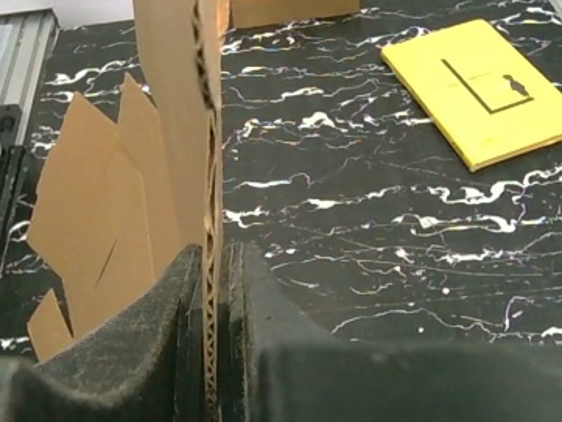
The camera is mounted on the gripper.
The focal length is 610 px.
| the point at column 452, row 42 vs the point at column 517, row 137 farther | the point at column 452, row 42 |
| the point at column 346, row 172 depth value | 68.4 cm |
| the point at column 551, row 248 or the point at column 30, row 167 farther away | the point at column 30, row 167 |
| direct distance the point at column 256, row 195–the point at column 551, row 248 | 30.2 cm |
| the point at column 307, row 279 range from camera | 60.3 cm |
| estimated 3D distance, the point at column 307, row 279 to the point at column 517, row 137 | 28.8 cm |
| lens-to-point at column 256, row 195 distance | 67.1 cm |
